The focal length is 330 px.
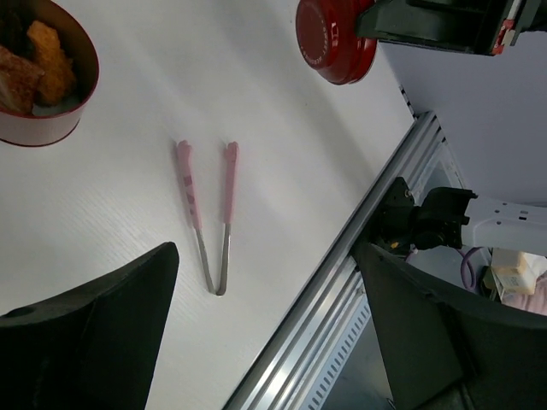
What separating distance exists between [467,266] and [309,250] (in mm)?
523

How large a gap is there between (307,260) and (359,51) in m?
0.32

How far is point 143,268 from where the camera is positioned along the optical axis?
4.33 inches

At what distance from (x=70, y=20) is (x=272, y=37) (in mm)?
290

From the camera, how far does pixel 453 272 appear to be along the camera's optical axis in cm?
76.3

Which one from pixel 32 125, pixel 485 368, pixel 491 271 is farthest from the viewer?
pixel 491 271

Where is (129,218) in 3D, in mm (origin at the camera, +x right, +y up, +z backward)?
(-149, -10, -340)

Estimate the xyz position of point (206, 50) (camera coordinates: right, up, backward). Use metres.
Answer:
(-0.083, 0.191, -0.401)

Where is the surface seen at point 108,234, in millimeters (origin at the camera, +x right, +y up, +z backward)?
(-164, -26, -328)

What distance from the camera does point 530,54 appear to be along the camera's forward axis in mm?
559

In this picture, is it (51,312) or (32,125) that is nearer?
(51,312)

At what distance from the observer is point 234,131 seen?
421 mm

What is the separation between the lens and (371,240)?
0.57m

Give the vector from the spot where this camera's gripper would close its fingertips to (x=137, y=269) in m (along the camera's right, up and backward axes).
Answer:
(-0.043, -0.001, 0.041)

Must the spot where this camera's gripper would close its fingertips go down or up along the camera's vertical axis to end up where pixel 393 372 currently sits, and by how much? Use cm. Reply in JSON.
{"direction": "down", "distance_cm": 3.6}

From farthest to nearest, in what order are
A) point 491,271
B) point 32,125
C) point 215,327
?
point 491,271 → point 215,327 → point 32,125

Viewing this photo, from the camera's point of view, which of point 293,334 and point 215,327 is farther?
point 293,334

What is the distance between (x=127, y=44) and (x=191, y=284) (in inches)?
10.48

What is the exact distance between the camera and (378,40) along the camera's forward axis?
0.23m

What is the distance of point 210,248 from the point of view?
395 millimetres

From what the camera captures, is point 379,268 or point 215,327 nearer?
point 379,268

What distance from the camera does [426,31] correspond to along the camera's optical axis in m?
0.22

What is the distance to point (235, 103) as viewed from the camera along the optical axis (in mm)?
424

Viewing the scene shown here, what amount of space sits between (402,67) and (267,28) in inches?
14.23

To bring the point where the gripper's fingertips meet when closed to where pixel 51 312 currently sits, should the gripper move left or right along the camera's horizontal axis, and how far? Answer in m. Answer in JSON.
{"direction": "left", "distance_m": 0.048}

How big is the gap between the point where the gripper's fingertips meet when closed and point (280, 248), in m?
0.31

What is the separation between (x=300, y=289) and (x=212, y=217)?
6.84 inches
